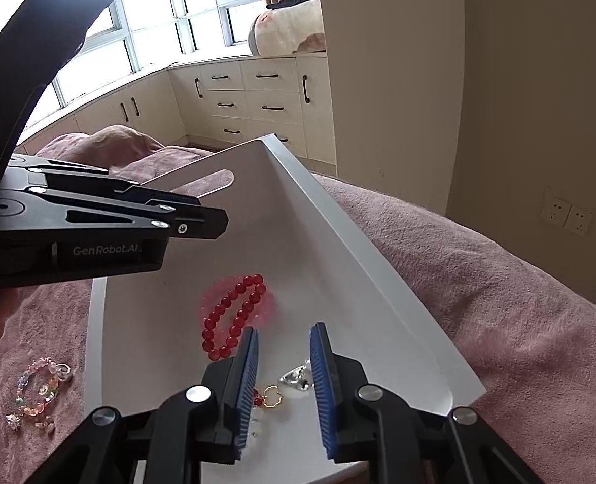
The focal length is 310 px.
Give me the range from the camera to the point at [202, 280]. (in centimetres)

30.8 centimetres.

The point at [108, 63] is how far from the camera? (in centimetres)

184.6 centimetres.

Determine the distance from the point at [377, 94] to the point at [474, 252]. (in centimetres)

62.1 centimetres.

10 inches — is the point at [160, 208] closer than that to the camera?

Yep.

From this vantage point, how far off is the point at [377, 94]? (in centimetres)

74.7 centimetres.

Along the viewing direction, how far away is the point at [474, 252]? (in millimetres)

274 millimetres.

